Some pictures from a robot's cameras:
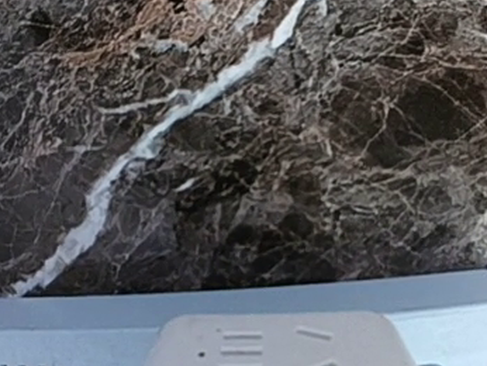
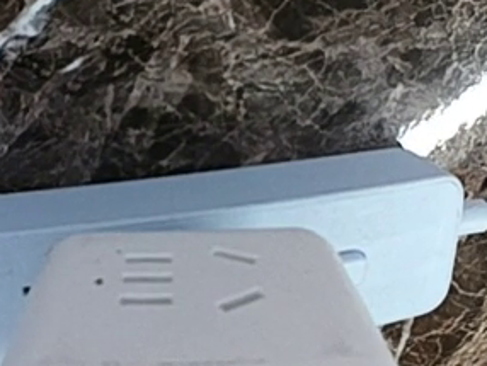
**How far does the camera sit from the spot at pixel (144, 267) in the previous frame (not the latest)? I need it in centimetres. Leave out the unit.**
14.0

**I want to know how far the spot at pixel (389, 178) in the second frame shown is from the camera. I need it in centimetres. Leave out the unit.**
14.5

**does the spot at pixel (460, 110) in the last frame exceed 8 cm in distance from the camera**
Yes.

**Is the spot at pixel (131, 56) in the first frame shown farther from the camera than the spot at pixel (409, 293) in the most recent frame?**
No.

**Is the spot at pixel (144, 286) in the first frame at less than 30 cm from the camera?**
Yes.

